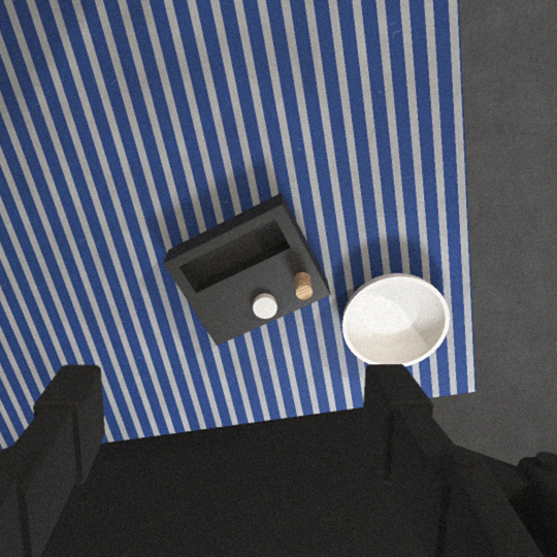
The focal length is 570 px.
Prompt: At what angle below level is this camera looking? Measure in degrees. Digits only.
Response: 64

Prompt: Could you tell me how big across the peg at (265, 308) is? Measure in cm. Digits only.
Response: 2.2

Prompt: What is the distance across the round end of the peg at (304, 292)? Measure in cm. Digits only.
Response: 1.4

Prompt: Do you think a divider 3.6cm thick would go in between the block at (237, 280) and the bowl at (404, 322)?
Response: No

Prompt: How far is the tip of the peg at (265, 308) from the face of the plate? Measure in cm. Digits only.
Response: 0.8

